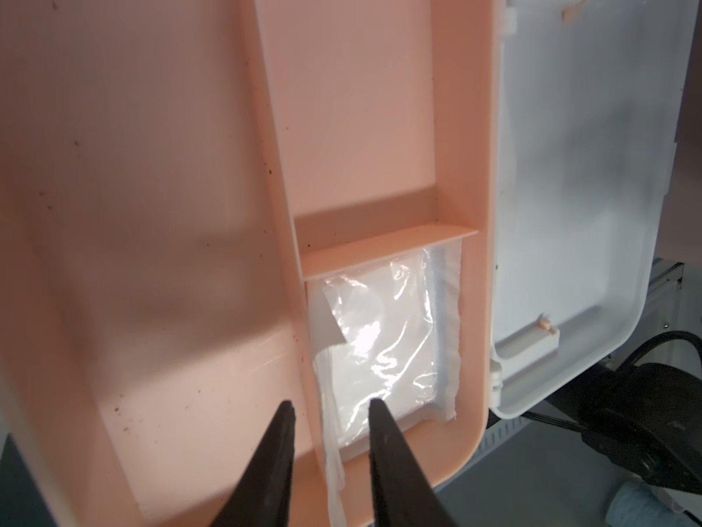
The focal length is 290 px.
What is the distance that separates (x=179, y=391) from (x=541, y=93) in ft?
0.65

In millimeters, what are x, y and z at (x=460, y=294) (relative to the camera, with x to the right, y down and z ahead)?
(47, 12, 131)

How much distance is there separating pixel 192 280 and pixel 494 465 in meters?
0.42

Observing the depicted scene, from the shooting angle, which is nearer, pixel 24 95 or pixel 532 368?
pixel 24 95

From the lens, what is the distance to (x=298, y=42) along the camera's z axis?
0.301 ft

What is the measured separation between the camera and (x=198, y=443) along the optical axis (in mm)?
125

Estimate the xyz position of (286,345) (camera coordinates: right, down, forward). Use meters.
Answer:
(-0.027, 0.032, 0.122)

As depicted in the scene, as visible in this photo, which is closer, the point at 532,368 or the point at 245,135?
the point at 245,135

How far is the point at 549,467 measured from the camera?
43.4 cm

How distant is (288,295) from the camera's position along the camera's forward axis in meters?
0.11

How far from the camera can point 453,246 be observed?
0.400ft

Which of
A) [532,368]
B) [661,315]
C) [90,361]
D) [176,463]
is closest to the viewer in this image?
[90,361]

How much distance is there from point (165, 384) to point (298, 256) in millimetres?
76

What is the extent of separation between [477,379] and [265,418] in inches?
3.91

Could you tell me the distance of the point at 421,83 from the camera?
0.369 feet

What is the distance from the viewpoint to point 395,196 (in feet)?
0.38

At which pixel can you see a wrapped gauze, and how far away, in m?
(379, 346), 0.135 m

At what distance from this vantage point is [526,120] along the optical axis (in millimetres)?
138
